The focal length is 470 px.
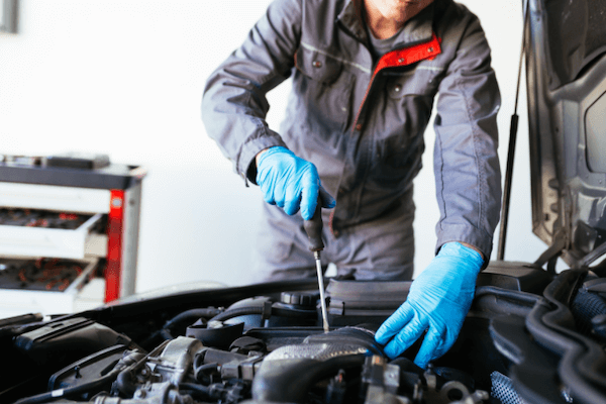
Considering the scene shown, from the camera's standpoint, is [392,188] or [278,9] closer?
[278,9]

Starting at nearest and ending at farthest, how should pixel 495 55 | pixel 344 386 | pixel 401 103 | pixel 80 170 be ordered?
pixel 344 386
pixel 401 103
pixel 80 170
pixel 495 55

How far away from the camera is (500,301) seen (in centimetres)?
92

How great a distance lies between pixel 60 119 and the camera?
2.73 meters

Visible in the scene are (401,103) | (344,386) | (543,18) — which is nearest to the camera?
(344,386)

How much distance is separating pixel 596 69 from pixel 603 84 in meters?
0.04

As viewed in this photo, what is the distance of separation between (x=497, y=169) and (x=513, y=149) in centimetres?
14

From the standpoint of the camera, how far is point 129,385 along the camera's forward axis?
0.71 metres

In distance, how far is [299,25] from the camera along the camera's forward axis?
4.64 feet

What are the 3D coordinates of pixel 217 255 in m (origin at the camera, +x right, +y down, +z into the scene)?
(-0.53, 0.33, 2.88)

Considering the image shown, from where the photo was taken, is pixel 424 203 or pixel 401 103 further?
pixel 424 203

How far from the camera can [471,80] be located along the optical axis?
133cm

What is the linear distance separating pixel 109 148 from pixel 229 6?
1.08 m

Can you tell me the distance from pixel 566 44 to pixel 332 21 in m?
0.64

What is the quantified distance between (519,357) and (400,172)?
111 centimetres

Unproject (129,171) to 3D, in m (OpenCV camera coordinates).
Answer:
(-0.79, -0.14, 2.13)

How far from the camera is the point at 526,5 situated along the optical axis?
1263 mm

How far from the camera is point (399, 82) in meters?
1.46

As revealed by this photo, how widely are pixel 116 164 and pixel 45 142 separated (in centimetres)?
76

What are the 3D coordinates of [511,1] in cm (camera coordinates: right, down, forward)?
(114, -110, 256)

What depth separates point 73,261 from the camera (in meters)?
2.12

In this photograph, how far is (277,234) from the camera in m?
1.75

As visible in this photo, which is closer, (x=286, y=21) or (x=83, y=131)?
(x=286, y=21)
